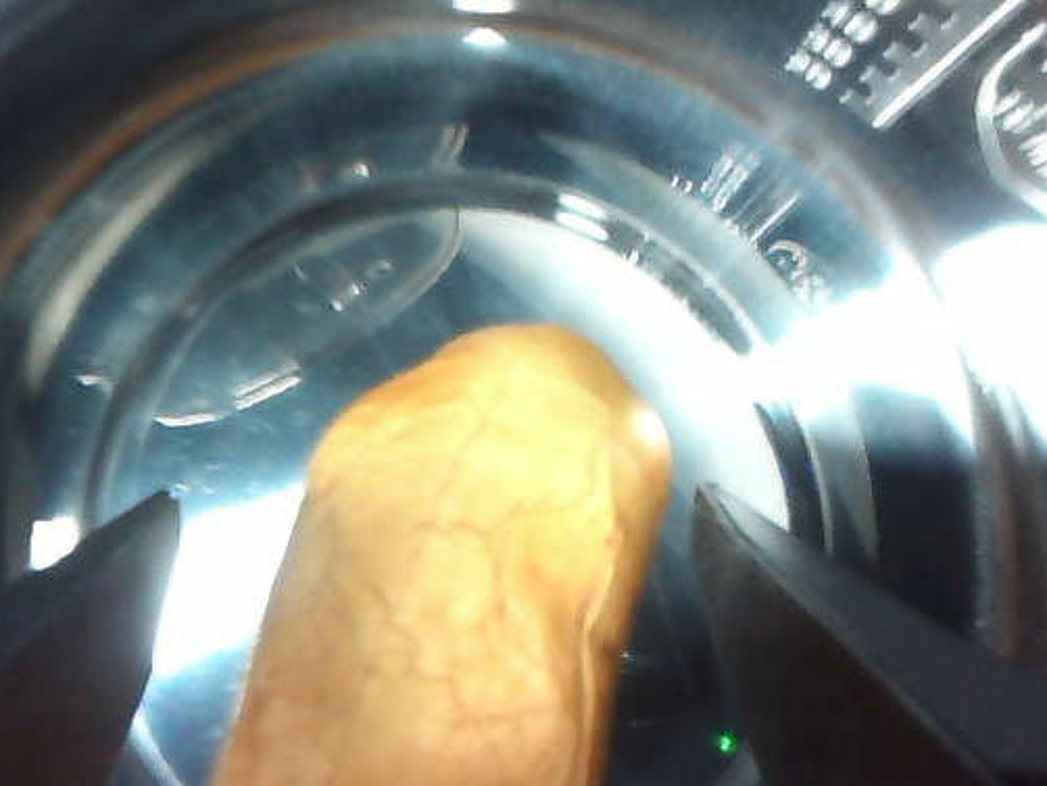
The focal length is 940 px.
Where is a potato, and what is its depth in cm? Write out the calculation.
Position in the image: (449, 609)
Edges: (292, 539), (631, 619)
Span in pixels = √((631 - 292)² + (619 - 539)²) = 348 px
Actual span ≈ 4.1 cm
Depth = focal length × actual span / span in pixels = 940 × 4.1 / 348 = 11.1 cm
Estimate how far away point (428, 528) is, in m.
0.108
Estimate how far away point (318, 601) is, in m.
0.108
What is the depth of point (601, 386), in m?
0.120
